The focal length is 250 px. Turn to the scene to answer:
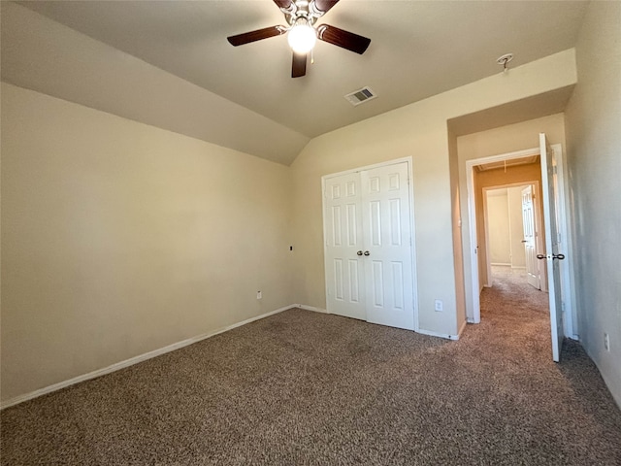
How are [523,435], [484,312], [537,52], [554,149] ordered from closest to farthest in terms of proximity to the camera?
1. [523,435]
2. [537,52]
3. [554,149]
4. [484,312]

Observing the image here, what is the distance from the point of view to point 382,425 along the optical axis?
164 cm

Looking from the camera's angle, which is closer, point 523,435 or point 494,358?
point 523,435

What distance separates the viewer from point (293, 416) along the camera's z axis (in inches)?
69.5

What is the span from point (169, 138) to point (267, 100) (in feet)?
4.18

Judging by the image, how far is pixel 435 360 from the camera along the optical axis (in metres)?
2.44

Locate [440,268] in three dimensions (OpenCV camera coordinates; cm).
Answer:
(154, 42, 298)

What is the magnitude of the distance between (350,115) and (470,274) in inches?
107

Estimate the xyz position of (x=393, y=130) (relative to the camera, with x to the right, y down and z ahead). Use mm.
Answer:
(1093, -1349, 3301)

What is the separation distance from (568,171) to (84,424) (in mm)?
5073

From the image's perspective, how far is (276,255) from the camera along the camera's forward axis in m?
4.29

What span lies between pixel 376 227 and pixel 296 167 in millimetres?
1898

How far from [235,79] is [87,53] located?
1182 millimetres

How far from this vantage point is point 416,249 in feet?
10.3

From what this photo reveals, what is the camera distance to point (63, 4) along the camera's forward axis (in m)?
1.69

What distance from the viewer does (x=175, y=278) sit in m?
3.04

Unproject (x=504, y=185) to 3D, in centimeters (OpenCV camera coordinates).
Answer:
(410, -100, 530)

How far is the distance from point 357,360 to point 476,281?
84.4 inches

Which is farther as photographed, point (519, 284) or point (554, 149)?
point (519, 284)

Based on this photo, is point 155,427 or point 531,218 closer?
point 155,427

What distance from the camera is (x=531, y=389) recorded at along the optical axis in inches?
76.3

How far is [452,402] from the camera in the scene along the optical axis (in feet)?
6.02

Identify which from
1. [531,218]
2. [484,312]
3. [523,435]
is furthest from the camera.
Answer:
[531,218]
